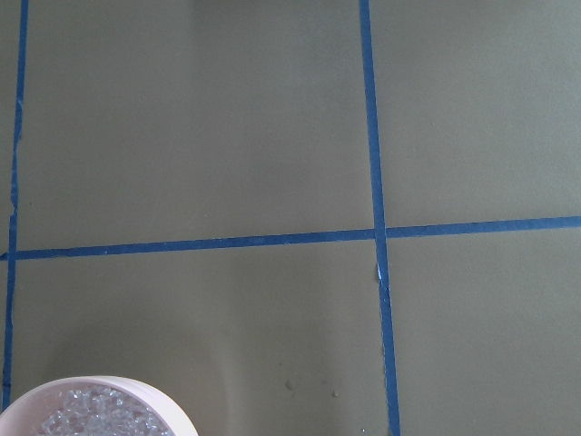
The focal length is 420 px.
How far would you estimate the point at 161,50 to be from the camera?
1.547 ft

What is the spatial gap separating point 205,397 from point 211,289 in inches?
4.17

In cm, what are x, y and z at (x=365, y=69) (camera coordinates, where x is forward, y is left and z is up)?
(43.5, -7.7, 15.3)

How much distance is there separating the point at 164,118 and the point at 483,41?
0.341m

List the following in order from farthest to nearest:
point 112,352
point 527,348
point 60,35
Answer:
1. point 60,35
2. point 112,352
3. point 527,348

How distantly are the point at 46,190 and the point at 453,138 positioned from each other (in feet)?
1.447

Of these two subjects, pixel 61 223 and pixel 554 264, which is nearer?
pixel 554 264

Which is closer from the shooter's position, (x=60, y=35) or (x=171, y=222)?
(x=171, y=222)

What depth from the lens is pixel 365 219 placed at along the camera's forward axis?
1.367 ft

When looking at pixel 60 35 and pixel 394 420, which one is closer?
pixel 394 420

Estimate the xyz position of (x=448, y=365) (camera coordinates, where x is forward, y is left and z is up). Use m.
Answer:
(0.390, -0.146, -0.138)

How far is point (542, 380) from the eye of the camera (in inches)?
14.84

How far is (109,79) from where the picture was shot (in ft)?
1.563

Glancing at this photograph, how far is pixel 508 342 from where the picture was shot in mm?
385

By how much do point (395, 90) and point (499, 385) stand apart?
299 mm

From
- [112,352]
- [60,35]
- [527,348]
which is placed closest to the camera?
[527,348]

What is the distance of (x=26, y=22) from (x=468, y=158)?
1.744ft

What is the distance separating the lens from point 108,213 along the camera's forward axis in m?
0.457

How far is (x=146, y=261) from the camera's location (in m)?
0.444

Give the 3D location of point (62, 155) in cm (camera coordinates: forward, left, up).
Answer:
(47.4, 25.9, 6.9)

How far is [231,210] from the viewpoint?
437 millimetres

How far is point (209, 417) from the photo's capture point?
41.4cm

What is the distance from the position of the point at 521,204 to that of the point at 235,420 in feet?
1.131
